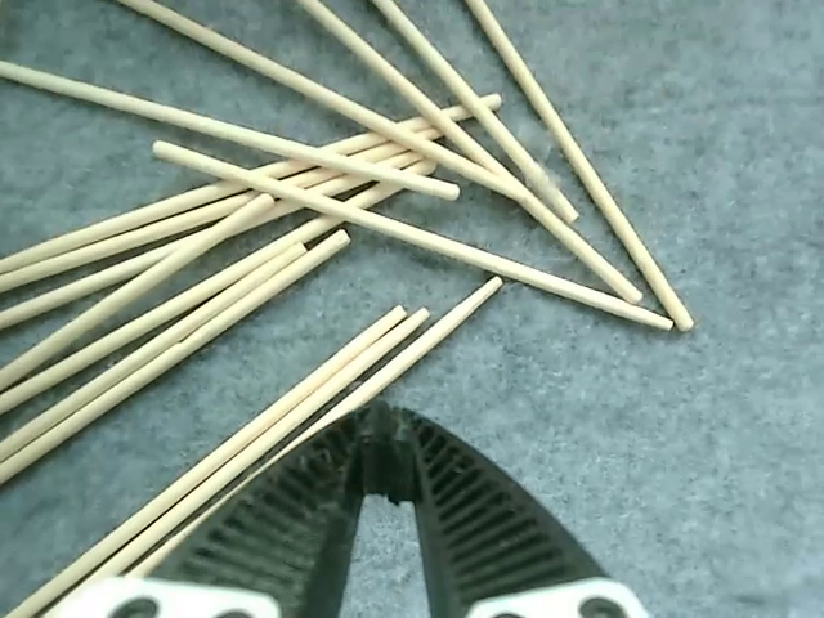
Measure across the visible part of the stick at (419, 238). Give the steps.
Real size ~ 19.3 cm
Edge pixels: (154, 146), (671, 325)
Apparent size = sqrt((671 - 154)**2 + (325 - 146)**2) = 547 px
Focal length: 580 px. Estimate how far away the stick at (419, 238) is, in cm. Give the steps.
Distance = focal length * real size / apparent size = 580 * 19.3 / 547 = 20.5 cm
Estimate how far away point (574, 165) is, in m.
0.21
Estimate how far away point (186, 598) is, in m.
0.07
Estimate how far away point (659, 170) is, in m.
0.22
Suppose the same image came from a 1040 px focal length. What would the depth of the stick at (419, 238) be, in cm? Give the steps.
Distance = focal length * real size / apparent size = 1040 * 19.3 / 547 = 36.7 cm
